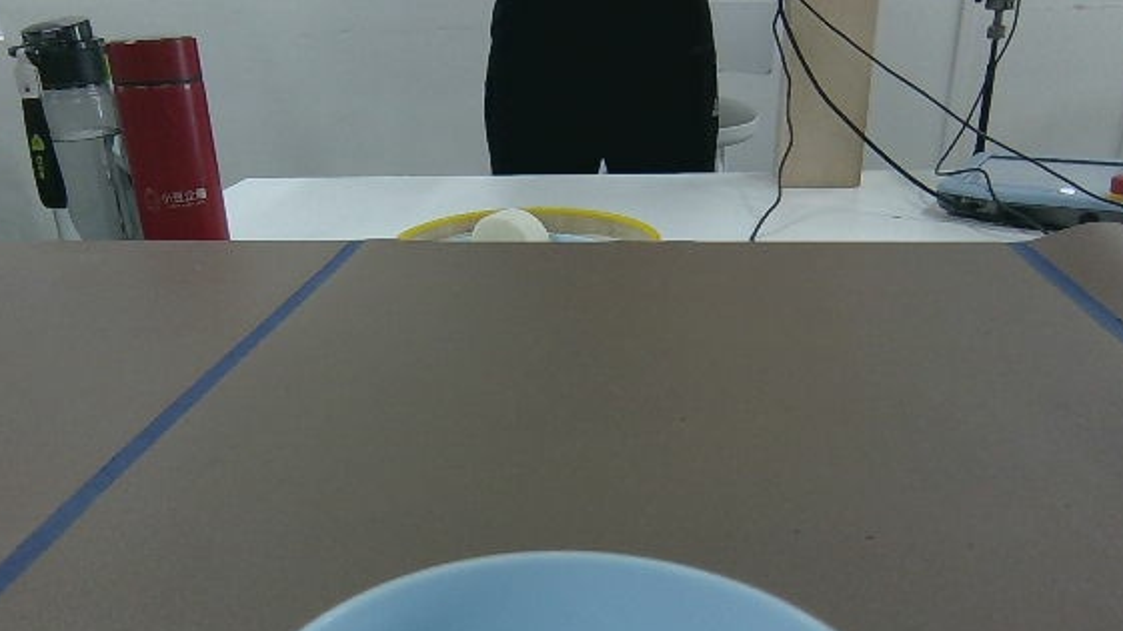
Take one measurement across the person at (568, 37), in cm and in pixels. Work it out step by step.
True span ≈ 36.3 cm
Endpoints: (490, 38), (713, 36)
Apparent span = √((713 − 490)² + (38 − 36)²) = 223 px
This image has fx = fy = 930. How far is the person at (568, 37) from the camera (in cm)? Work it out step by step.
Depth = focal length × true span / apparent span = 930 × 36.3 / 223 = 151.4 cm
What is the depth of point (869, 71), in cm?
105.9
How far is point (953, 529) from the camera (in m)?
0.286
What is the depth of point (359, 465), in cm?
34.1
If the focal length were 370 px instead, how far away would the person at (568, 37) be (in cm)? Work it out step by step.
Depth = focal length × true span / apparent span = 370 × 36.3 / 223 = 60.2 cm
